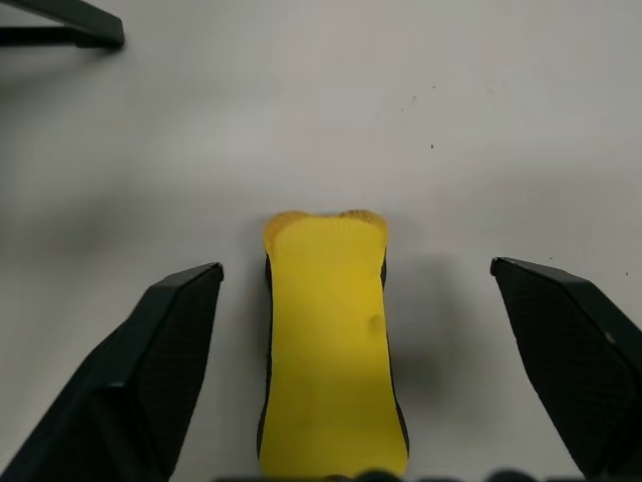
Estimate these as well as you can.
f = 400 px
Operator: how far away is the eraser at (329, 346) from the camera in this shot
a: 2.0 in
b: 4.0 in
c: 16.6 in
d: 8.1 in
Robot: b
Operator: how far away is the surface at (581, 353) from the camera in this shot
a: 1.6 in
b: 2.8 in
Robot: b
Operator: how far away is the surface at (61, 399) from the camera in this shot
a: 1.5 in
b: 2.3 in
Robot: b
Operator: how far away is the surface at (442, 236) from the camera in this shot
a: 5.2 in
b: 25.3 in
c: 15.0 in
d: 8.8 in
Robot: a
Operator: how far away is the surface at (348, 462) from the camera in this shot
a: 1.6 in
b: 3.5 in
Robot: b
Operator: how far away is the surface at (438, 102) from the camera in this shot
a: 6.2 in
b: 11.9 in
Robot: a
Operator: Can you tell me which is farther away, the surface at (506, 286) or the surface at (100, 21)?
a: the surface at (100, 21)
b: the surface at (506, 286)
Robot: a
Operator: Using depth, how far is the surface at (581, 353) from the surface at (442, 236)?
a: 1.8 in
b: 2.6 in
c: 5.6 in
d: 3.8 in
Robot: b
